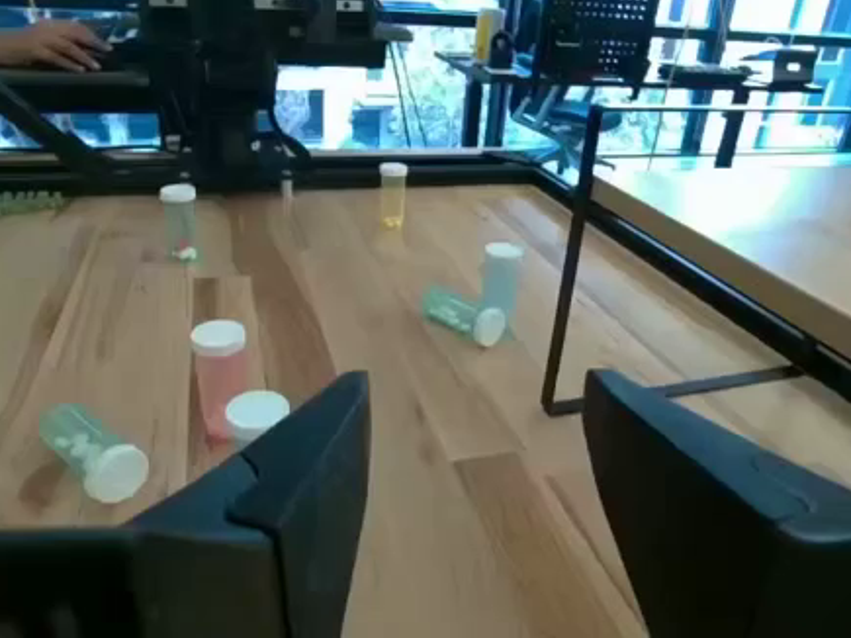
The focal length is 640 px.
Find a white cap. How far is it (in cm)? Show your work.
Position in the image: (216, 335)
Opposite edges: (192, 343), (245, 333)
Size in pixels = sqrt((245 - 192)^2 + (343 - 333)^2) = 54 px
Actual size: about 2.6 cm
Depth = focal length * actual size / size in pixels = 640 * 2.6 / 54 = 30.8 cm
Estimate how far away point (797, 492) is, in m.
0.06
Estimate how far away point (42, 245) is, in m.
0.54
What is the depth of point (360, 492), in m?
0.09
